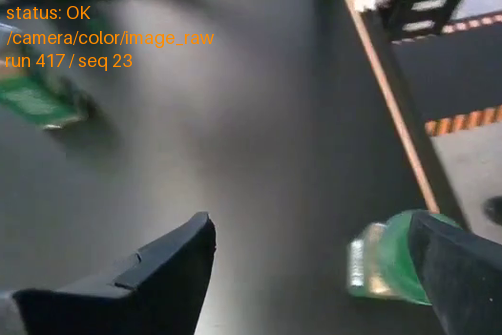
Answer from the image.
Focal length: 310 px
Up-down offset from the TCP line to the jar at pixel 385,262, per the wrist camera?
2.6cm down
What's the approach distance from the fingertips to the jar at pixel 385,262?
1.7cm
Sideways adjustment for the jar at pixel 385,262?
3.4cm right
